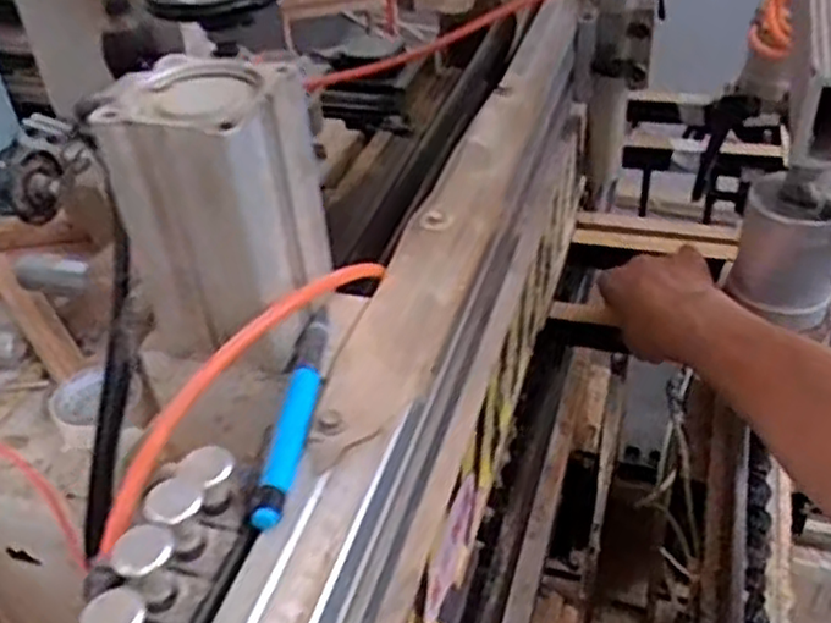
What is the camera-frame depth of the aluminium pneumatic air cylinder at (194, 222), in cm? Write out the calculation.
Edge pixels: (167, 55), (254, 317)
Physical span across the line of sight ≈ 12.3 cm
Apparent span = √((254 − 167)² + (317 − 55)²) = 276 px
Focal length ≈ 870 px
Depth = focal length × physical span / apparent span = 870 × 12.3 / 276 = 38.8 cm
